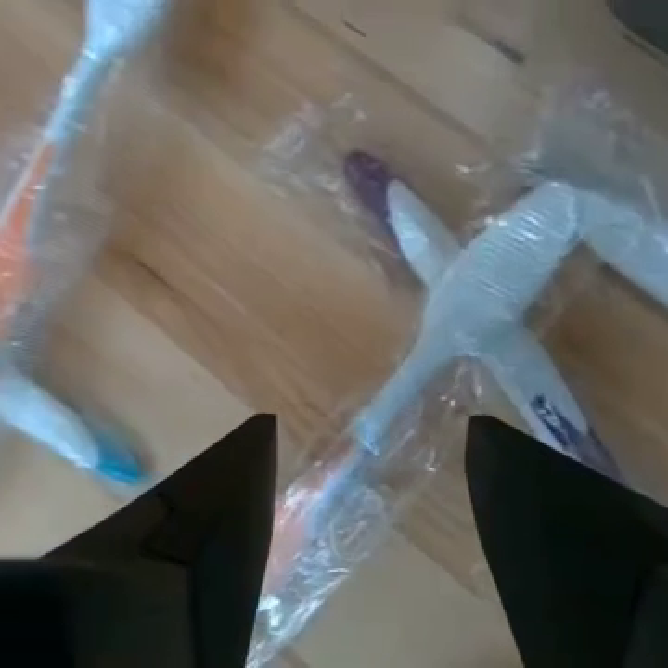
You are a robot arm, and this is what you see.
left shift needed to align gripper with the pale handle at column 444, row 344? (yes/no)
No.

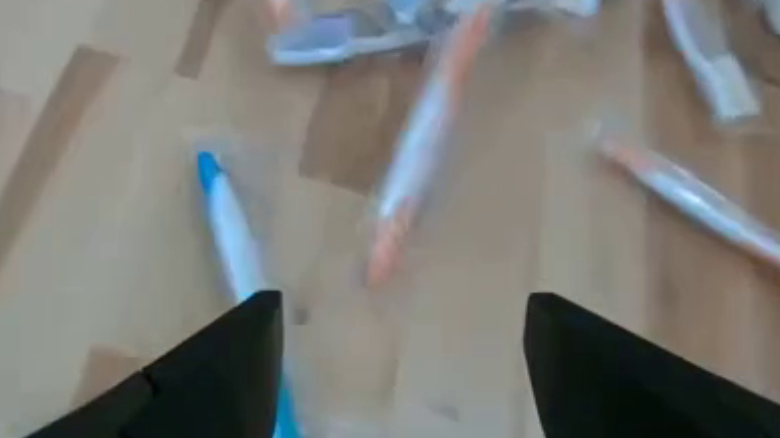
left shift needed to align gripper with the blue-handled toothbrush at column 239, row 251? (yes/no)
Yes.

